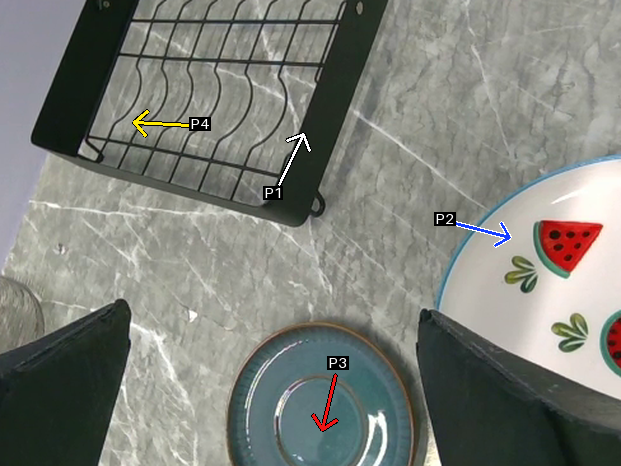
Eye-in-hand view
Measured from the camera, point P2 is 31 cm away.
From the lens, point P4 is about 49 cm away.
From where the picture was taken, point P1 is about 32 cm away.
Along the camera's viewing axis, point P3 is 33 cm out.
